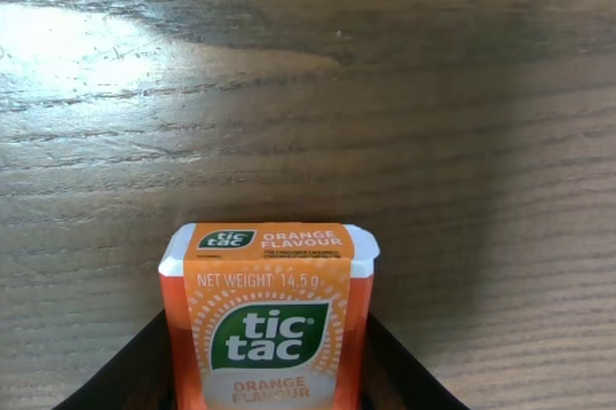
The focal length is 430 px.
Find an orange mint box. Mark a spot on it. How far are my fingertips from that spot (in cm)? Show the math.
Where the fingertips would meet: pixel (258, 337), depth ~ 9.6 cm
Orange mint box: pixel (265, 282), depth ~ 7.2 cm
Ahead = object depth - fingertip depth = 7.2 - 9.6 = -2.4 cm
Right of the fingertips ~ 0.1 cm
Down from the fingertips ~ -1.8 cm
Distance = sqrt(ahead**2 + right**2 + down**2) = sqrt((-2.4)**2 + 0.1**2 + (-1.8)**2) = 3.0 cm
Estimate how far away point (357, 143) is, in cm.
8.6
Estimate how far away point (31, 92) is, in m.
0.077
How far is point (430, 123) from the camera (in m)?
0.086
